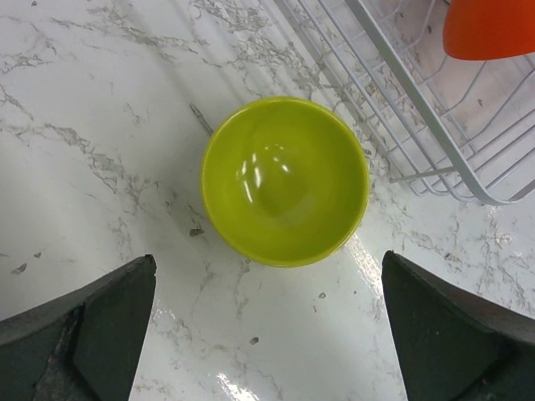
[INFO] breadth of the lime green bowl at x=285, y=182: 107 millimeters
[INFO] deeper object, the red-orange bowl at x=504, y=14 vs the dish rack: the dish rack
